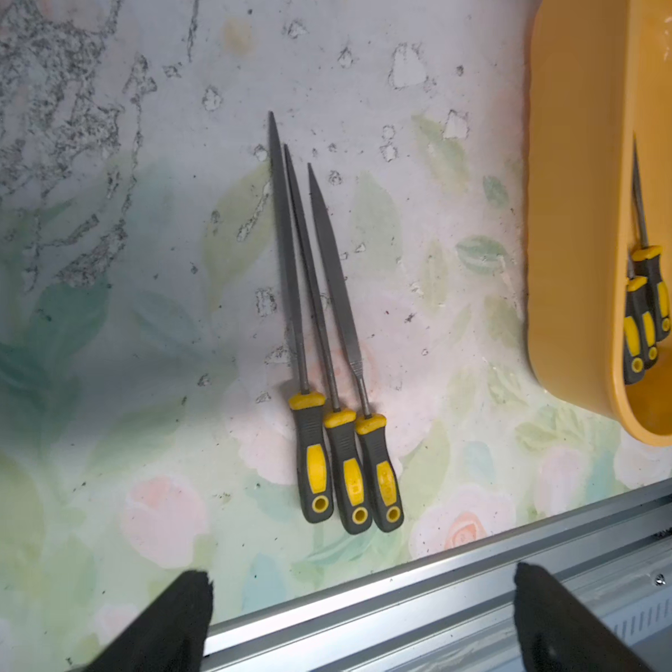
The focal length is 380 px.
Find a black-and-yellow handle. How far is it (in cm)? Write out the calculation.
Pixel: (386, 498)
Edge pixels: (369, 416), (391, 531)
Size in the image = sqrt((391 - 369)**2 + (531 - 416)**2) = 117 px
Real size ~ 5.9 cm
Depth = focal length * real size / size in the image = 380 * 5.9 / 117 = 19.2 cm
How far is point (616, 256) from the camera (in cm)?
15.8
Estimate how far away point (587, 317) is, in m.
0.176
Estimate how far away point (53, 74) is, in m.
0.133
